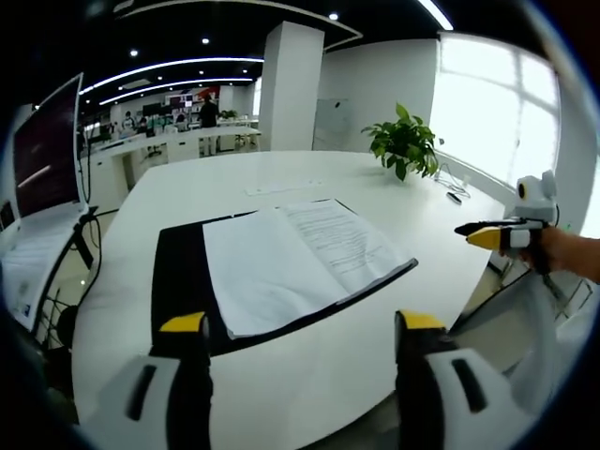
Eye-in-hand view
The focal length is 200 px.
Quick one: depth of the table @ x=309, y=375? (in feet)
Around 0.6 feet.
Quick one: depth of the point at x=427, y=110? (in feet)
Around 6.0 feet.
Quick one: depth of the point at x=292, y=76? (in feet)
Around 7.4 feet.
Quick one: depth of the point at x=349, y=232? (in feet)
Around 1.4 feet.
